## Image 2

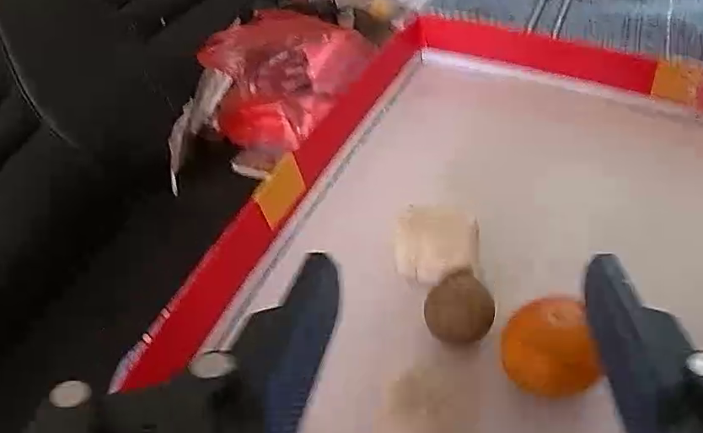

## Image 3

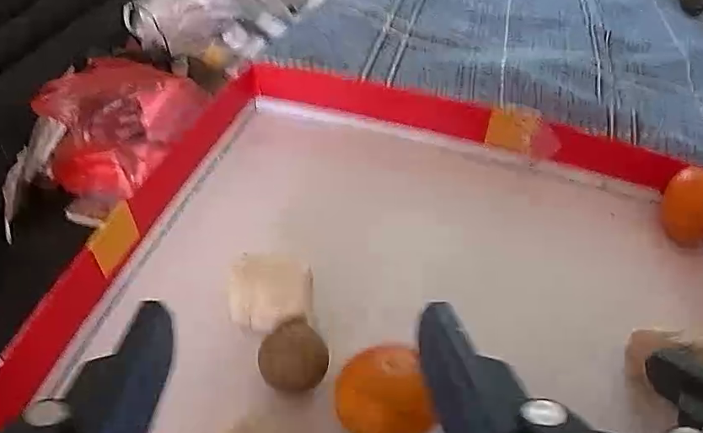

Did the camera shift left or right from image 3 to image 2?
Left.
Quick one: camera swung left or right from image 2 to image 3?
Right.
